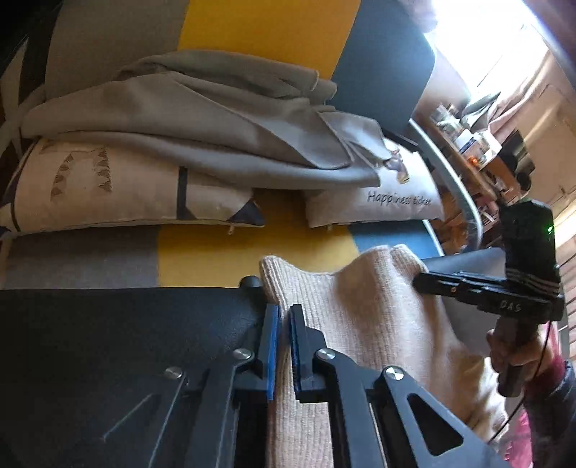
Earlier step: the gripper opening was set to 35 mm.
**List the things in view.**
In view are a cream cloth, black grippers, a dark surface, two cushions, a grey fabric, a striped sofa, a hand and a cluttered shelf.

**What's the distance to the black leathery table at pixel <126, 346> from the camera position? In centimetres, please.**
~9.1cm

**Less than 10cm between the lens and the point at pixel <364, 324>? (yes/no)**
no

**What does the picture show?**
Black grippers are handling a cream cloth at the edge of a dark surface, beside a striped sofa with cushions and a folded grey fabric.

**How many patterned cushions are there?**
Two patterned cushions are visible.

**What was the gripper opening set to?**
It was set to 35 mm.

